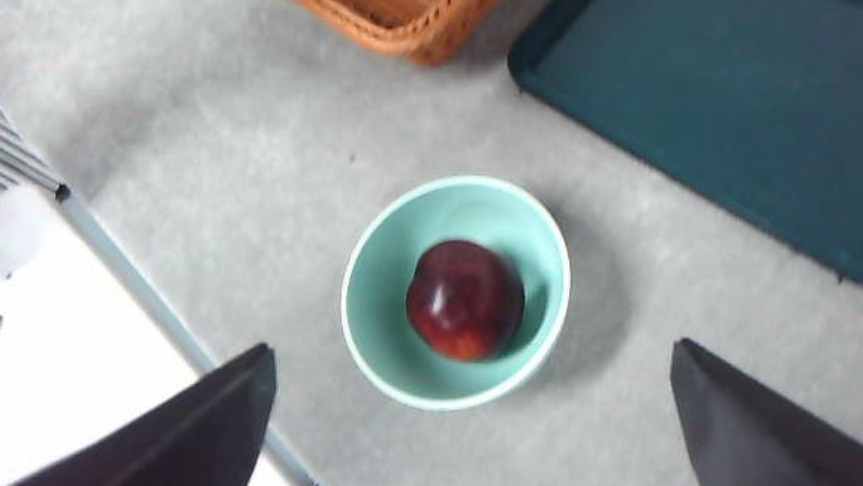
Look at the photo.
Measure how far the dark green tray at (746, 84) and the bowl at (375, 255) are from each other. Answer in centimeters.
Roughly 23.8 cm

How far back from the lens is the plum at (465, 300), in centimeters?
Roughly 33.5 cm

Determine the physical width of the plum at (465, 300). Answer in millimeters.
Roughly 62 mm

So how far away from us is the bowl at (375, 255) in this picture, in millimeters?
Roughly 379 mm

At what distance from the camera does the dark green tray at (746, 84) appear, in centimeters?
Roughly 39.8 cm

